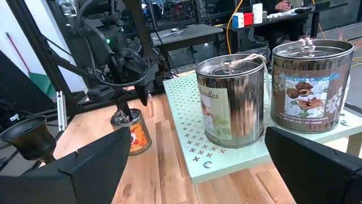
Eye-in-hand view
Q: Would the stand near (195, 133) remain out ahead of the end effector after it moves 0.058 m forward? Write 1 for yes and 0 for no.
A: 1
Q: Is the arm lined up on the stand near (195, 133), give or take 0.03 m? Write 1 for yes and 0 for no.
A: 0
